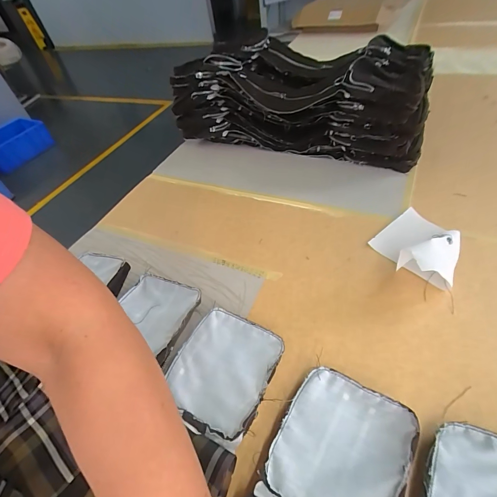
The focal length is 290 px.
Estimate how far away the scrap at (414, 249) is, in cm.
43.6
